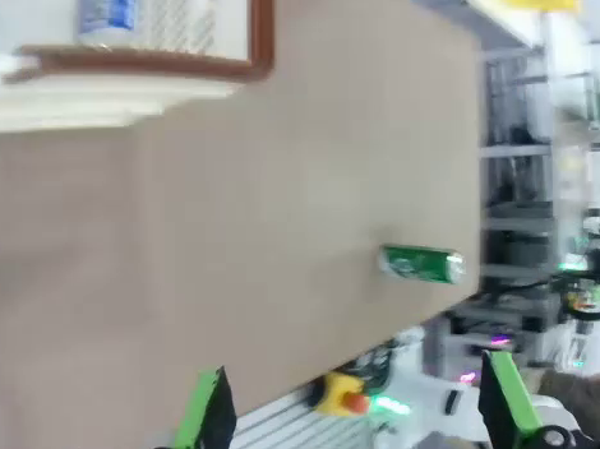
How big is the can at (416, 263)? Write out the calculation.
Real span ~ 13.6 cm
Edge pixels: (379, 258), (465, 270)
Apparent span = sqrt((465 - 379)**2 + (270 - 258)**2) = 87 px
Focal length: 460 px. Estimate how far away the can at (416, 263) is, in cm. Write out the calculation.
Depth = focal length * real span / apparent span = 460 * 13.6 / 87 = 71.9 cm
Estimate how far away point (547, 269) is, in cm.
230.8
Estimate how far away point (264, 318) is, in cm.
55.9
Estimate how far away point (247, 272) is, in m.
0.53
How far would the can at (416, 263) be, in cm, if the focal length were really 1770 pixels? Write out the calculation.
Depth = focal length * real span / apparent span = 1770 * 13.6 / 87 = 276.7 cm
